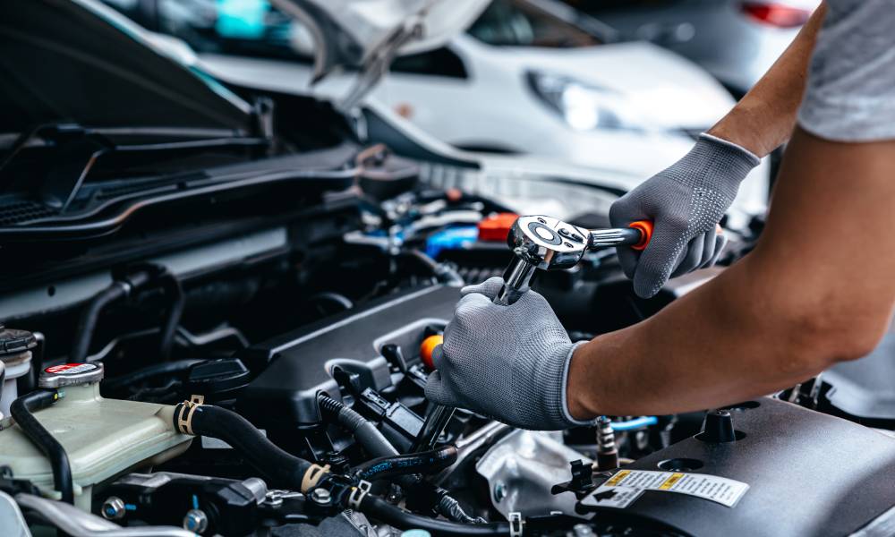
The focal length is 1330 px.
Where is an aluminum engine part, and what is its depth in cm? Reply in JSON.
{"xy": [529, 473], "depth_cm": 138.6}
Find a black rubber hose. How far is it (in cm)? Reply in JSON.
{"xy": [249, 444], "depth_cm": 116.2}
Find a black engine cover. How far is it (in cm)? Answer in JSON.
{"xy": [341, 350], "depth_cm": 134.0}
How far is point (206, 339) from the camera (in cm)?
164.7
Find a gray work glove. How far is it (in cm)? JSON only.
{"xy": [505, 360], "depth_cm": 113.1}
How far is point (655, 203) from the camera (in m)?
1.323
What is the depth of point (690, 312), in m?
1.017
